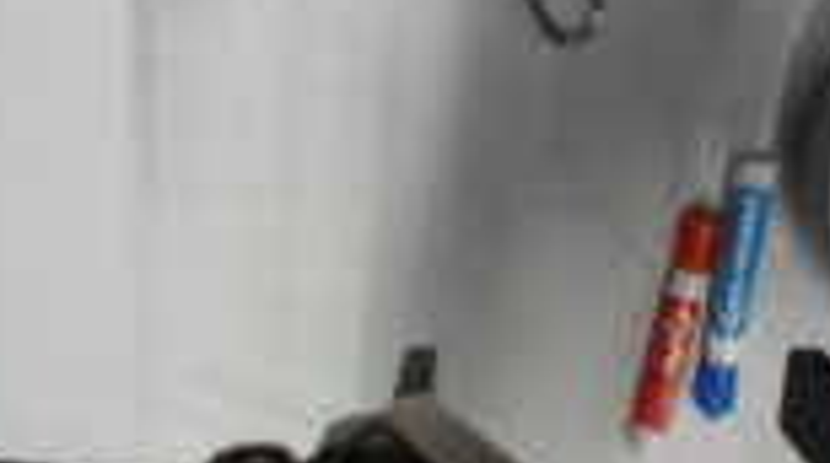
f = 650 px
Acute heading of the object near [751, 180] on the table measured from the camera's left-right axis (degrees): 87
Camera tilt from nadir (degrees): 13
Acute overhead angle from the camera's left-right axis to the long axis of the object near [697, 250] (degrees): 81
